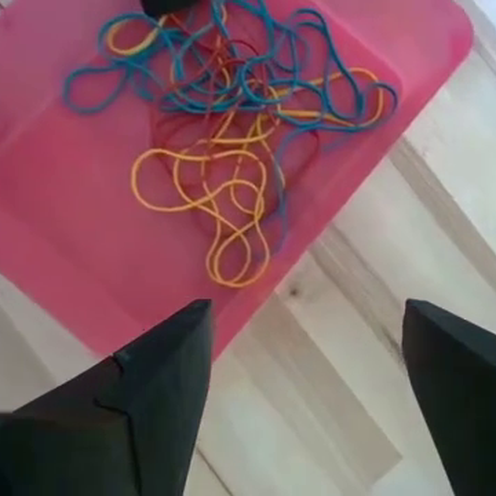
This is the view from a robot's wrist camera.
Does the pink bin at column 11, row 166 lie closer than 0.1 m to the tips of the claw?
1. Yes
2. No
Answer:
2
